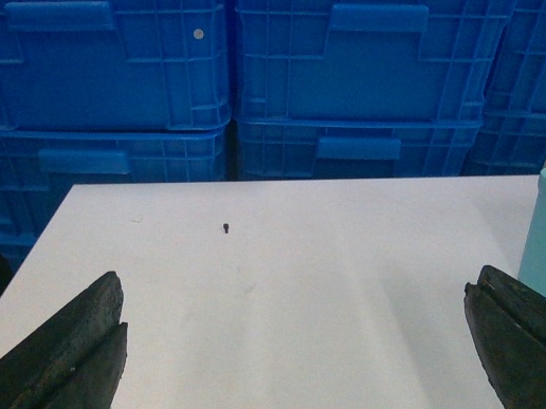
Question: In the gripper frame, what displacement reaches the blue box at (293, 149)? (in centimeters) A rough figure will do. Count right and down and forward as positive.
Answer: 3, 17, 41

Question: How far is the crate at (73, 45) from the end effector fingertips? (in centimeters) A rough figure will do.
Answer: 43

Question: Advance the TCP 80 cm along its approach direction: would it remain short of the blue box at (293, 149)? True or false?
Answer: False

